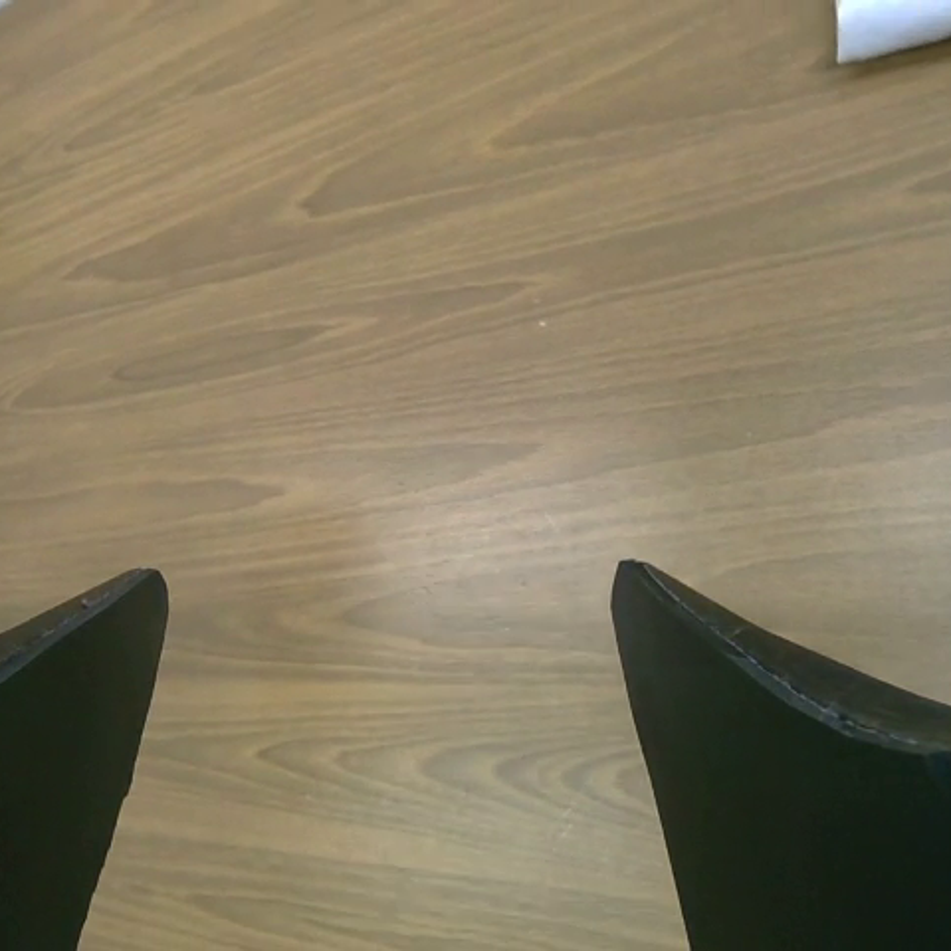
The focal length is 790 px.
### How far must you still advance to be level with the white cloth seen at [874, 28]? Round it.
About 8 in

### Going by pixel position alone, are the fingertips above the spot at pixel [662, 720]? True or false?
True

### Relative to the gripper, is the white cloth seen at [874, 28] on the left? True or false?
False

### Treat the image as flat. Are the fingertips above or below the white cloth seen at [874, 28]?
Below

